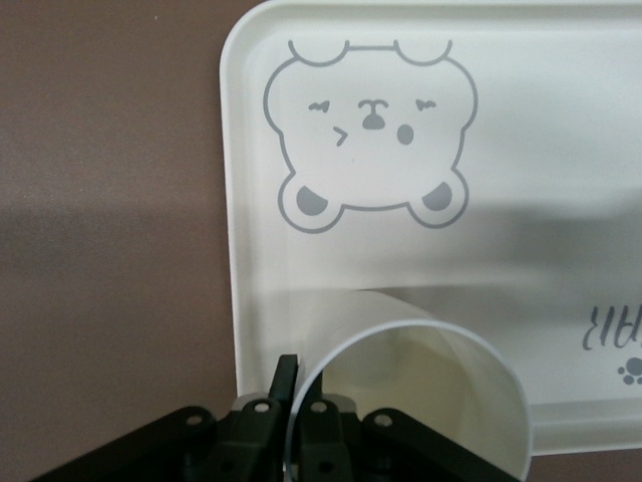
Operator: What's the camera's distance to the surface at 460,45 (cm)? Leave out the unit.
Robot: 18.5
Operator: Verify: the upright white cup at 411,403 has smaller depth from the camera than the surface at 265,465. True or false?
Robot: false
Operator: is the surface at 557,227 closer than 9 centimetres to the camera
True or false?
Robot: false
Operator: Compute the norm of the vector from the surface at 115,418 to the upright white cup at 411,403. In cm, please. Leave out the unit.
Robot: 14.7
